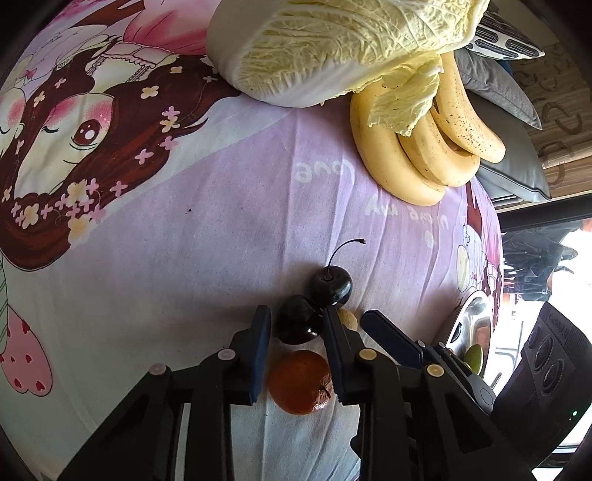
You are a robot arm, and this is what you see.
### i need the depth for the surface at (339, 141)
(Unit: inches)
6.4

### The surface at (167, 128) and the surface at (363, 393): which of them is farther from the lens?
surface at (167, 128)

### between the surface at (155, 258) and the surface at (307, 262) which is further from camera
surface at (307, 262)

